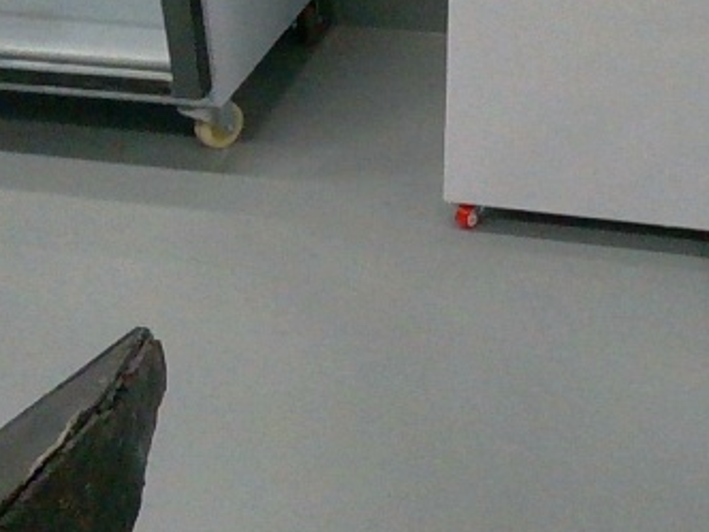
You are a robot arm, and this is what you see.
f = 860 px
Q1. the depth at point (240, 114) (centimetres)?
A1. 112.4 centimetres

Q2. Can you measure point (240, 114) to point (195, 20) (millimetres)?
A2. 197 millimetres

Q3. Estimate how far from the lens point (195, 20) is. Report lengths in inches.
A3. 37.1 inches

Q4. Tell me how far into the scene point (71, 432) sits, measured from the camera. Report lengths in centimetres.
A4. 8.3 centimetres

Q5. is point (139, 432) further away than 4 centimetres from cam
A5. yes

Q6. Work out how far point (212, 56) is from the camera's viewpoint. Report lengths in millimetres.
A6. 967 millimetres

